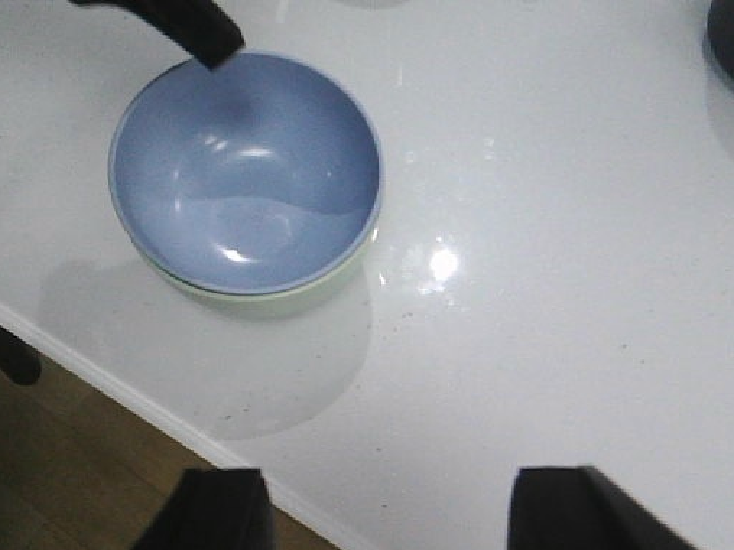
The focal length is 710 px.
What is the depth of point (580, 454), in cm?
36.4
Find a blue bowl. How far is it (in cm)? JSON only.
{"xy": [244, 165], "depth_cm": 42.1}
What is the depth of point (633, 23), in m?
0.514
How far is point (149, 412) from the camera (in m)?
0.380
